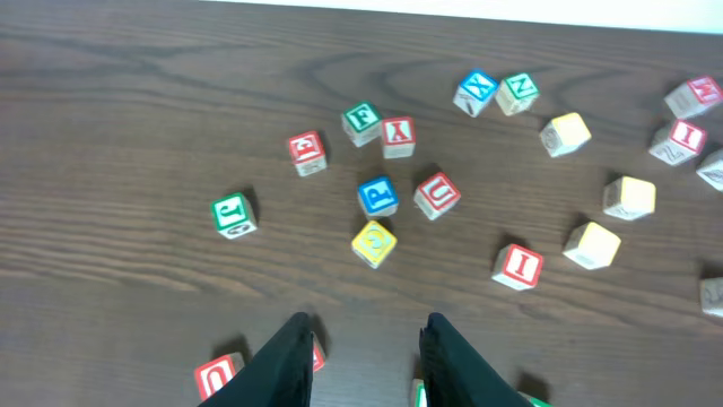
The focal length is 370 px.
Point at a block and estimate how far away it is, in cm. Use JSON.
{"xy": [593, 243], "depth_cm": 32.7}
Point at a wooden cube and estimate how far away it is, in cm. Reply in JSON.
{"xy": [679, 141], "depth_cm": 36.2}
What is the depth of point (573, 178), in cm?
38.1
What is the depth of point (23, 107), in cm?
40.5
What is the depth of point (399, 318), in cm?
33.7
